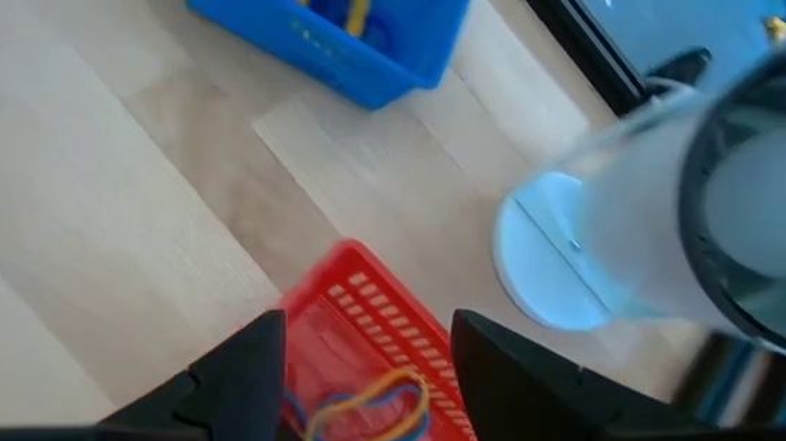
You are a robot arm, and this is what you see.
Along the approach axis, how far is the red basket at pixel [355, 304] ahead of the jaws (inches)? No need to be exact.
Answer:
4
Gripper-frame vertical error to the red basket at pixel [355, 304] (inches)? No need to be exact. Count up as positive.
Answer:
-2
